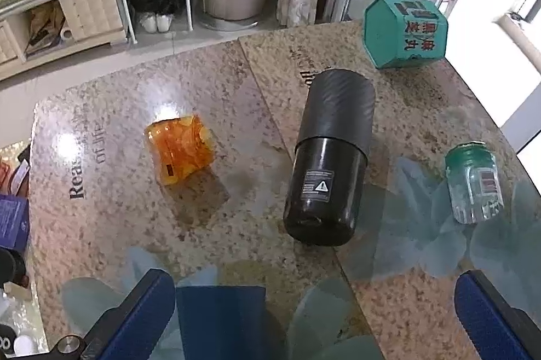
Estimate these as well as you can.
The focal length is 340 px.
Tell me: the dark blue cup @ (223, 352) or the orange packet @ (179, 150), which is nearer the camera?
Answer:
The dark blue cup
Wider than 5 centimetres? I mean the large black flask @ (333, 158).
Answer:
Yes
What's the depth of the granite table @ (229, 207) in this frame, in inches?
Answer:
13.0 inches
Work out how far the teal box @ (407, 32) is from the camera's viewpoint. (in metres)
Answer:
0.397 metres
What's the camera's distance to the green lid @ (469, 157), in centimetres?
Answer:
34.7 centimetres
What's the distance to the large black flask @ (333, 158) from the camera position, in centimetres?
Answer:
29.5 centimetres
